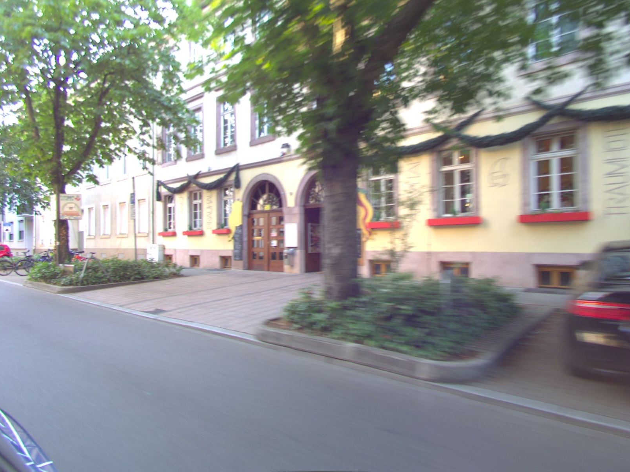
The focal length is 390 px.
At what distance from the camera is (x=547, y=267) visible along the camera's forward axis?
933 centimetres

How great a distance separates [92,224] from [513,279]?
1058 inches

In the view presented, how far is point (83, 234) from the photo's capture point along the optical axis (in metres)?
28.3

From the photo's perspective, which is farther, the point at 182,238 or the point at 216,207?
the point at 182,238

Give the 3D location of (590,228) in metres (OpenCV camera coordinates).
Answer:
(6.13, -0.16, 8.59)

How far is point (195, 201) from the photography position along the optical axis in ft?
64.2

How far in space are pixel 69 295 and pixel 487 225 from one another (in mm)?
11895

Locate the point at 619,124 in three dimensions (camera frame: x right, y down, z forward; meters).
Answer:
(6.55, -2.34, 8.29)

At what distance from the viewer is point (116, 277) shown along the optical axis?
13448mm

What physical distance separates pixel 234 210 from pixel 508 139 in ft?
36.5

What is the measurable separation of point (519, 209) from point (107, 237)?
80.0 ft

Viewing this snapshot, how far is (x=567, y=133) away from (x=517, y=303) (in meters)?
5.06

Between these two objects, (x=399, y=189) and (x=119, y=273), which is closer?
(x=399, y=189)

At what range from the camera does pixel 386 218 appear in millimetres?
8779

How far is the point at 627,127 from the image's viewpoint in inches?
322

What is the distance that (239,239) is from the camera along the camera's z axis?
16.7m

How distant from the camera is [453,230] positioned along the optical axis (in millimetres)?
10647

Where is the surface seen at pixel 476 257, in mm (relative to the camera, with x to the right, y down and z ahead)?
(4254, 547, 10233)

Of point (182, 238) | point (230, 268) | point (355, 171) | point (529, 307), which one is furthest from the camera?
point (182, 238)

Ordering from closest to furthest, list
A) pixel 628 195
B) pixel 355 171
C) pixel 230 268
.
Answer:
pixel 355 171
pixel 628 195
pixel 230 268

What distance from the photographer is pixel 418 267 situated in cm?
1132

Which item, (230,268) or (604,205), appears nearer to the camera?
(604,205)

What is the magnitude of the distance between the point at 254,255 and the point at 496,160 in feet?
35.5
